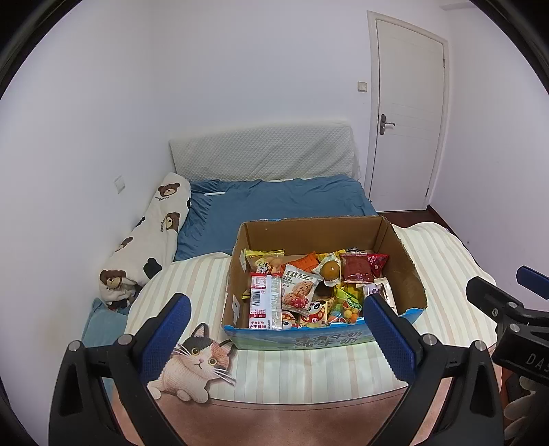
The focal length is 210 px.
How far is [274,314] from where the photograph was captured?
13.49 inches

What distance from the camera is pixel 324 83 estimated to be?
1.320 m

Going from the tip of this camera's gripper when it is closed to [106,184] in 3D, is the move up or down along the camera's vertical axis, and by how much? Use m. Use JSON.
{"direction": "up", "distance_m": 0.296}

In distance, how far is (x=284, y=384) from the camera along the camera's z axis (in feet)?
0.985

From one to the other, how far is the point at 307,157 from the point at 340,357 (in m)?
1.573

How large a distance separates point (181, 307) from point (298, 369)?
0.318 m

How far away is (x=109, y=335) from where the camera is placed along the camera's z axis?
610 mm

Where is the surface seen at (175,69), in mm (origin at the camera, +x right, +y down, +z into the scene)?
(-799, -1320, 1177)

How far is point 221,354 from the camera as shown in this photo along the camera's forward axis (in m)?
0.337

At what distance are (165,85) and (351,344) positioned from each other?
1.992 meters

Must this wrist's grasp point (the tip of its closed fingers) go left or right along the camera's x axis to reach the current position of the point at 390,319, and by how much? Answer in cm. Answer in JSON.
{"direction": "right", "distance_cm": 5.4}

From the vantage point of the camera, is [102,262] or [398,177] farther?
[398,177]

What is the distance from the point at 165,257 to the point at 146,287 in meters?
0.587

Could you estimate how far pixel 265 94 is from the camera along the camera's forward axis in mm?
1395

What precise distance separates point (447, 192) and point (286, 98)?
72.46 inches

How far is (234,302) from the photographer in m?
0.361

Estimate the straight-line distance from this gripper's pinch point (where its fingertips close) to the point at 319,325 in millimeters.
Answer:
271

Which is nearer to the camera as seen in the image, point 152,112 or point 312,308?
point 312,308

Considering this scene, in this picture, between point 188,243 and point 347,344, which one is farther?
point 188,243

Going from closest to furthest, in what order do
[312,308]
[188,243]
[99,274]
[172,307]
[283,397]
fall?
[172,307] → [283,397] → [312,308] → [99,274] → [188,243]

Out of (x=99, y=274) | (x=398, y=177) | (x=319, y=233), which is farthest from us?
(x=398, y=177)

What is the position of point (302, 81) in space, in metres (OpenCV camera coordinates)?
(0.214, -1.171, 1.320)

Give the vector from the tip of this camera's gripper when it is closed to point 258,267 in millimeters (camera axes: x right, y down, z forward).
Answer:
(-32, 38, 294)

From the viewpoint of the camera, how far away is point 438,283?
0.380 m

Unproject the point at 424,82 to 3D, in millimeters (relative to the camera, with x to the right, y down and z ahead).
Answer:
(1359, -1359, 1156)

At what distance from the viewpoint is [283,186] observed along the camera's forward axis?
159.4 centimetres

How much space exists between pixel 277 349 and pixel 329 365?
0.336 feet
